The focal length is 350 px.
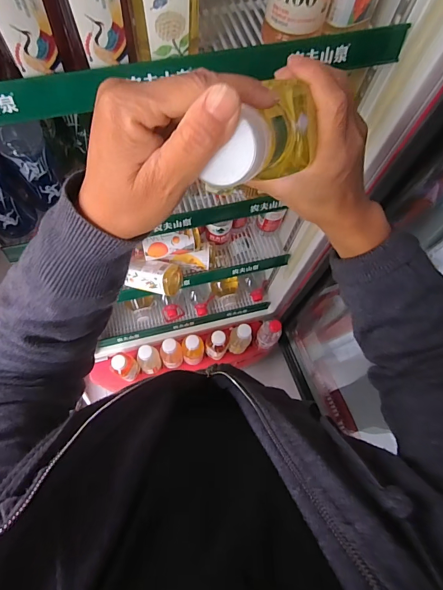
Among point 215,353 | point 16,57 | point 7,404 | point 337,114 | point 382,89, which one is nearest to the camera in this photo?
point 337,114

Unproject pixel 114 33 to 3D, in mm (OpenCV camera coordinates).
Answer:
(-97, -237, 294)

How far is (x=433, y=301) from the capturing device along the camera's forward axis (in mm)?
321

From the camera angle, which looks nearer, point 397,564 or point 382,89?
point 397,564

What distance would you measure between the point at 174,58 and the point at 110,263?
24.5 centimetres

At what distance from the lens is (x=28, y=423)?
256mm

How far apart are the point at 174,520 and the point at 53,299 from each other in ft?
0.502

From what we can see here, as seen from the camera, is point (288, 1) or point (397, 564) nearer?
point (397, 564)

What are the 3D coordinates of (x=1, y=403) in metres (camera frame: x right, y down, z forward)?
(-0.164, 0.080, 0.257)

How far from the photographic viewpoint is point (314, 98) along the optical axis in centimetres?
21.7

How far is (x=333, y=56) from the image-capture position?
364 mm

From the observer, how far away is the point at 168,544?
200 mm

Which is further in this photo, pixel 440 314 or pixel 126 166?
pixel 440 314

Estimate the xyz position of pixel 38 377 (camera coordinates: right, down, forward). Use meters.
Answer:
(-0.150, 0.066, 0.283)

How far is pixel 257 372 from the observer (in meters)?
1.553

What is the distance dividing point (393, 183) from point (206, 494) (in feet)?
1.404

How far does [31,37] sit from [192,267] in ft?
1.872

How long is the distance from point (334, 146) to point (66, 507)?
27.3 cm

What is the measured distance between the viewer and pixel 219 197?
626 millimetres

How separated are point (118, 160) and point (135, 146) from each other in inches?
0.46

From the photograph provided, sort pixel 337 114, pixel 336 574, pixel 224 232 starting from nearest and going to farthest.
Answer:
1. pixel 336 574
2. pixel 337 114
3. pixel 224 232

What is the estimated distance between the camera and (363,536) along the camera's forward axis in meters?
0.191

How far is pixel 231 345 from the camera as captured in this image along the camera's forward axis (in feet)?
3.591
